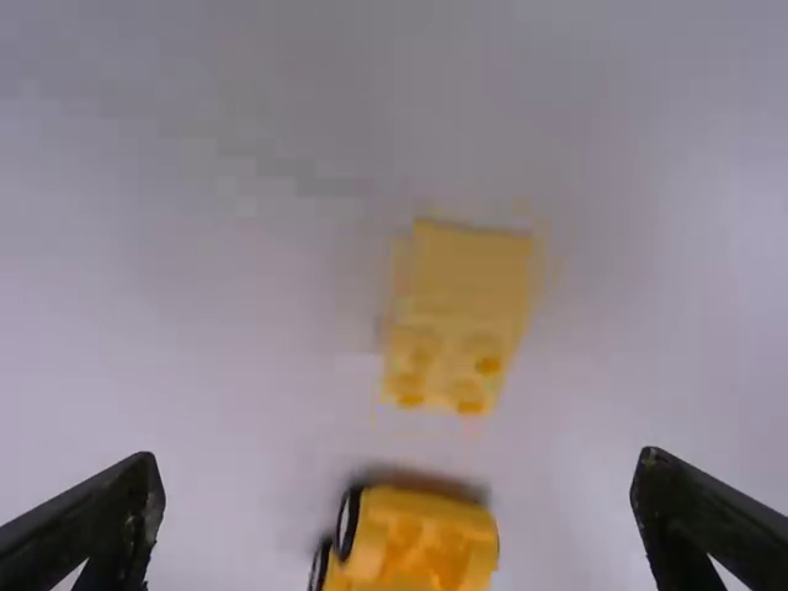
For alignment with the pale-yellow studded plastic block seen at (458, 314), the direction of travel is right.
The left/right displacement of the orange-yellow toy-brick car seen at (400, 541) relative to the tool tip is 0.1 cm right.
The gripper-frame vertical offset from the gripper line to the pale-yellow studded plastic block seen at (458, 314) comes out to 1.8 cm up.
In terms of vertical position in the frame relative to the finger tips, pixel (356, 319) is further up.
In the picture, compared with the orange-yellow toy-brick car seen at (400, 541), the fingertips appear higher.
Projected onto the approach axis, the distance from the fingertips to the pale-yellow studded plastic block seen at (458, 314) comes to 3.5 cm.
